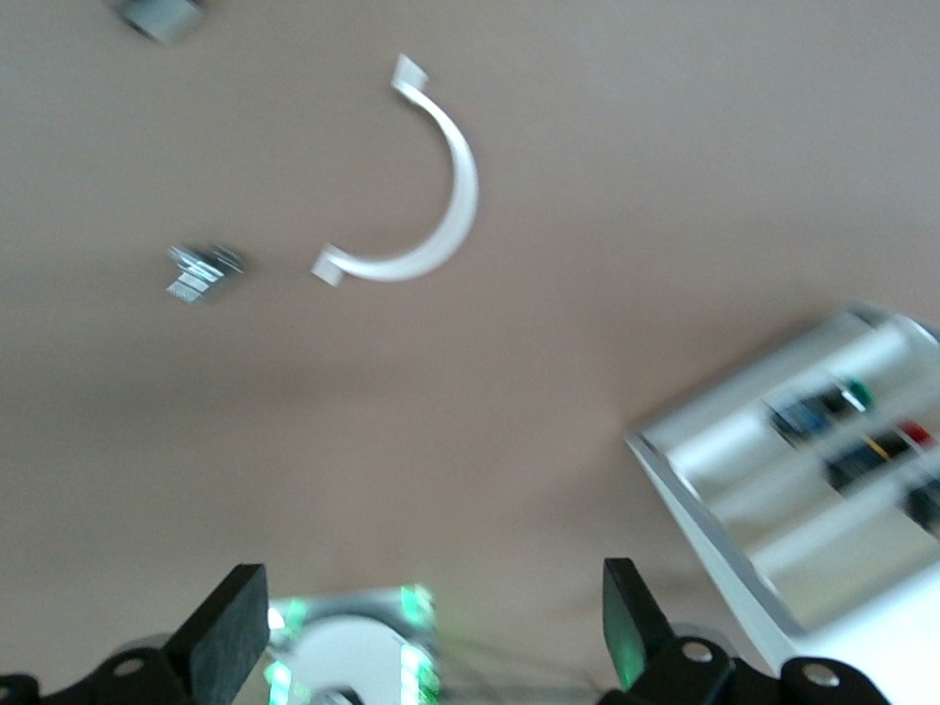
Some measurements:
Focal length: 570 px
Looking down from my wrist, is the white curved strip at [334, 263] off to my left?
Yes.
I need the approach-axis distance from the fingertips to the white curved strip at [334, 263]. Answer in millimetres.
356 mm along the approach axis.
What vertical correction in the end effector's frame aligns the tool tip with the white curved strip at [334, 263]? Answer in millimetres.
It's 117 mm up in the gripper's frame.
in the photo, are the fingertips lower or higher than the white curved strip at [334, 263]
In the photo, the fingertips appear lower than the white curved strip at [334, 263].
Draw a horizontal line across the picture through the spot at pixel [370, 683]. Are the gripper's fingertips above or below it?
In the picture, the gripper's fingertips are above the spot at pixel [370, 683].
